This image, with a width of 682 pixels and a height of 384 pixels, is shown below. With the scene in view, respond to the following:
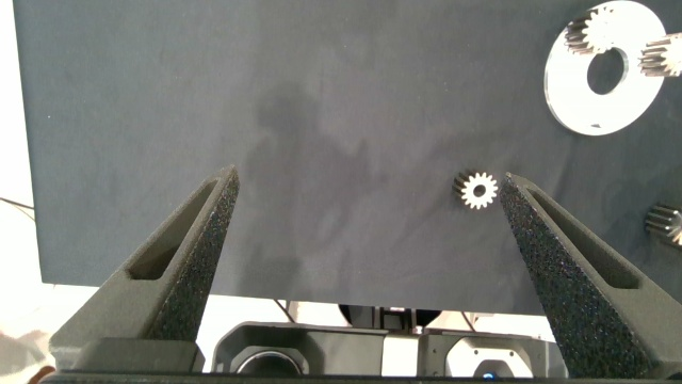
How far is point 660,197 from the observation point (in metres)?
0.436

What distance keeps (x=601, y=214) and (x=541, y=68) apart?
20.5 centimetres

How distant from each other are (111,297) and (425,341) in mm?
527

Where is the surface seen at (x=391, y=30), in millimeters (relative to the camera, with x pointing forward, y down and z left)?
(350, -164, -51)

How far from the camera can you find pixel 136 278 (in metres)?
0.078

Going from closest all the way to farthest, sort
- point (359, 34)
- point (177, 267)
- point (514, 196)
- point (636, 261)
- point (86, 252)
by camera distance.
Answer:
1. point (177, 267)
2. point (514, 196)
3. point (359, 34)
4. point (86, 252)
5. point (636, 261)

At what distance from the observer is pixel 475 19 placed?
14.02 inches

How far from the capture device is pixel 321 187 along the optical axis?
0.387 m

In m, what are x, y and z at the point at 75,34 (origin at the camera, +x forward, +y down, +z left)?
(0.321, -0.147, 0.249)

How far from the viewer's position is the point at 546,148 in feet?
1.318

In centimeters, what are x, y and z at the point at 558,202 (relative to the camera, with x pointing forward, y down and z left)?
(42.3, 1.3, -26.8)

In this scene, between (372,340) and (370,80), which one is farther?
(372,340)

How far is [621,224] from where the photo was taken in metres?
0.440

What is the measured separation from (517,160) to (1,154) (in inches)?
21.57

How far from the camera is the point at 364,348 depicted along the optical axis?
492mm

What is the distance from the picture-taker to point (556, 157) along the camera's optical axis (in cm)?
40.6

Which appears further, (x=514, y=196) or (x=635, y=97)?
(x=635, y=97)

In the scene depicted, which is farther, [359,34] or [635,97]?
[635,97]

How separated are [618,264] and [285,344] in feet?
1.481

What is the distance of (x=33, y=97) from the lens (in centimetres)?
33.2

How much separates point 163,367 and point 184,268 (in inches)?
1.01

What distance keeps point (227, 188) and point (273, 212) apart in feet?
0.909

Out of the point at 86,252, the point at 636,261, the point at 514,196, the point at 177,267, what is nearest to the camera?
the point at 177,267
